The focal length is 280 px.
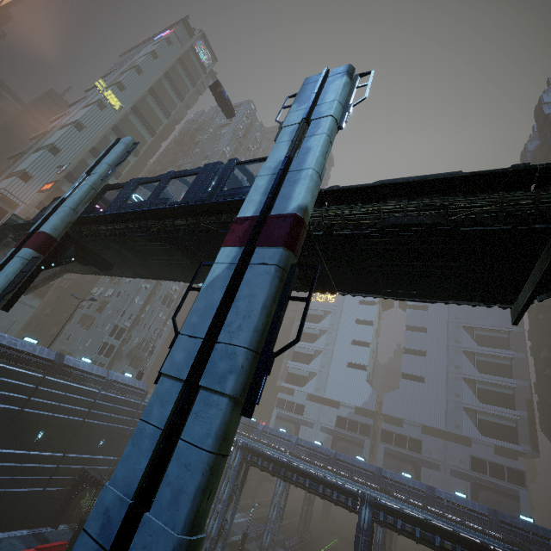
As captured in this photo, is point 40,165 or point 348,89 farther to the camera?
point 40,165

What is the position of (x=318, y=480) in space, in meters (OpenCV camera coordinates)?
(4.06, 19.19, 25.75)

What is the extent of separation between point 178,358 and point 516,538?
43526 millimetres

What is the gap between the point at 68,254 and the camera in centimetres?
1562

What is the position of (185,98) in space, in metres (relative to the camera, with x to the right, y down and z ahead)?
(-19.18, -37.71, 58.72)

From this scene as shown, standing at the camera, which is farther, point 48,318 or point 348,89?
point 48,318

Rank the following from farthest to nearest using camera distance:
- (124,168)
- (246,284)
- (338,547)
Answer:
(338,547) → (124,168) → (246,284)

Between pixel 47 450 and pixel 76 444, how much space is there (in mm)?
2511

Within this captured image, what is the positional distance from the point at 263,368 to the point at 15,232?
80.9ft

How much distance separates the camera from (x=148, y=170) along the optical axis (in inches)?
3014

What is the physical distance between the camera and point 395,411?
198ft

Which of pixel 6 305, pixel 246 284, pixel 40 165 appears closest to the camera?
pixel 246 284

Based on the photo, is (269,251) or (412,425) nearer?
(269,251)

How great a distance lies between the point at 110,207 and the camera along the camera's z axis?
15.4 m

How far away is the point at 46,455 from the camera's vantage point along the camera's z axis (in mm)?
25750

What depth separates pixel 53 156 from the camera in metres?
41.4

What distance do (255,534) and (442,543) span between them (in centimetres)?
2906

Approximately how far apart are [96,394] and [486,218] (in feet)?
118

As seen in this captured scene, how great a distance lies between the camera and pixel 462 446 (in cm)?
5319

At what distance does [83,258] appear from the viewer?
16422 mm

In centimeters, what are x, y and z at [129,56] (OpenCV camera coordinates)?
(-3479, -5224, 6569)

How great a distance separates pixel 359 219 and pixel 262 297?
4.16 metres

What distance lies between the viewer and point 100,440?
30.2 meters
